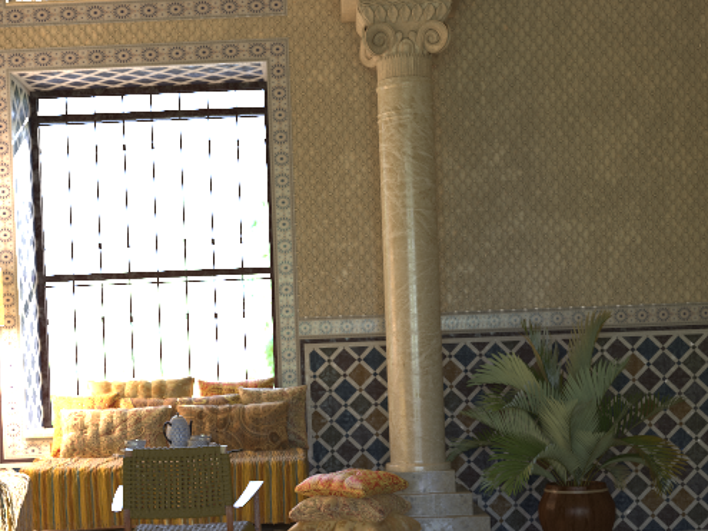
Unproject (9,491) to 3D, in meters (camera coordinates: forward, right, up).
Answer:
(10.93, -3.04, -1.99)

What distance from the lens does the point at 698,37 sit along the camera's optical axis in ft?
46.4

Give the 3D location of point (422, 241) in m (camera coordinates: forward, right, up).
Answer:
(13.00, 0.69, 0.24)

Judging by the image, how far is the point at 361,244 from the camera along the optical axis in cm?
1388

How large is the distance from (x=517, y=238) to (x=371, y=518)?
4069 millimetres

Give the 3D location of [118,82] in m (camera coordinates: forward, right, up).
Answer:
(14.67, -2.70, 2.08)

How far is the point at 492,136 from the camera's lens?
1402 centimetres

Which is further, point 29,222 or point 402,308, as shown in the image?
point 29,222

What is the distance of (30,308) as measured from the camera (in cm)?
1429

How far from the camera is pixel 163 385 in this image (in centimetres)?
1349

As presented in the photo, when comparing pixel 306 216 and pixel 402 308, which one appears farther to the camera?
pixel 306 216

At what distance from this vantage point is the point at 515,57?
1409 centimetres

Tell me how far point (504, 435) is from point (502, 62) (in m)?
4.08

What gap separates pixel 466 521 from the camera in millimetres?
12406

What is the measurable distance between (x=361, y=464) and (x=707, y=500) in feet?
12.4

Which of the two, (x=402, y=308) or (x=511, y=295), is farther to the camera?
(x=511, y=295)

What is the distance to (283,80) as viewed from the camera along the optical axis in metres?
14.0

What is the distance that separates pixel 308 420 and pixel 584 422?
126 inches

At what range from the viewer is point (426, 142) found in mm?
13124

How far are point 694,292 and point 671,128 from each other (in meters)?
1.79

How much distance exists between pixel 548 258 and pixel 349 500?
4024 mm
